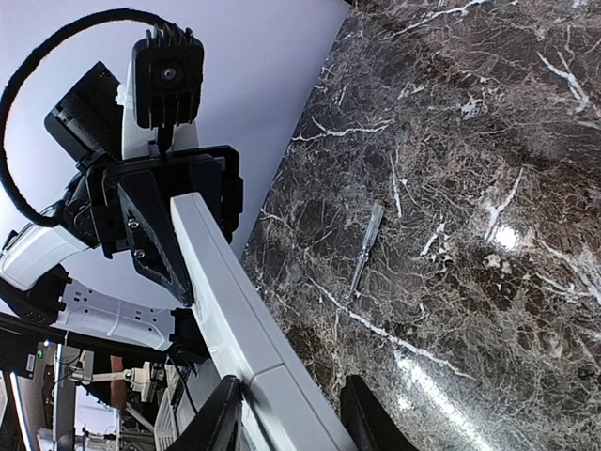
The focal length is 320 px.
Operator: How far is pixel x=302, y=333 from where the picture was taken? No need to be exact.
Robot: 44 centimeters
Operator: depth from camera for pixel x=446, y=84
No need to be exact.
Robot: 31 centimeters
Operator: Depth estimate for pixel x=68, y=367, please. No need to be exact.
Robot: 75 centimeters
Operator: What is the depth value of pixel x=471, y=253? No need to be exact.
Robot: 25 centimeters
